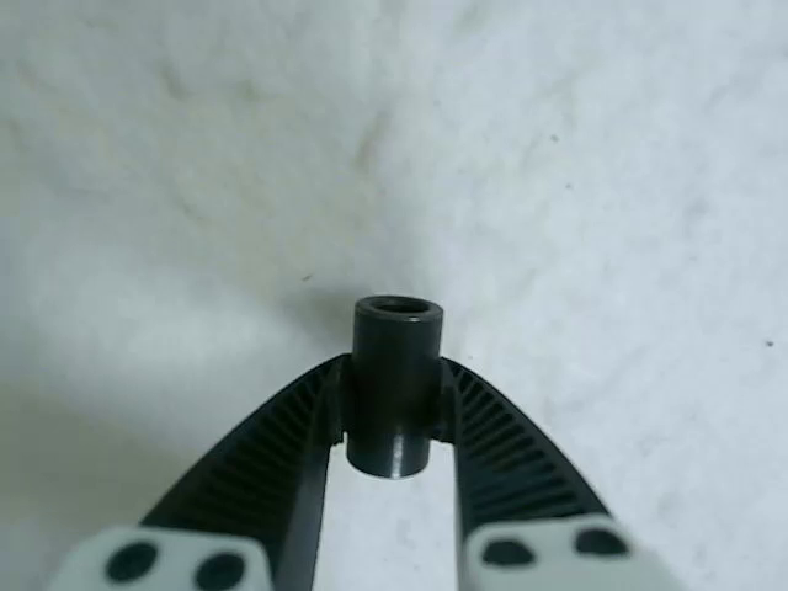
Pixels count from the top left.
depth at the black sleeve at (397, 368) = 0.117 meters
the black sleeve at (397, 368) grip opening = 0.022 meters
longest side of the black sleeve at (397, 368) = 0.041 meters
